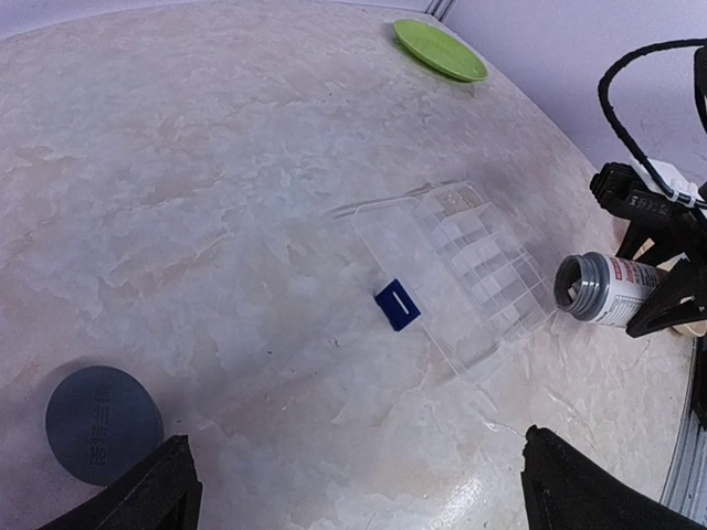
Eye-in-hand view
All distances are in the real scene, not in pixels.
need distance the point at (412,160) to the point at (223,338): 22 cm
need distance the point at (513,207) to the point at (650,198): 16 cm
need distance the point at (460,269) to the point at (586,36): 56 cm
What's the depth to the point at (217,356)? 18 cm
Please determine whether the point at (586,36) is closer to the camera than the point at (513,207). no
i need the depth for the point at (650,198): 19 cm
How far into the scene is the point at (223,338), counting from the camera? 19 cm
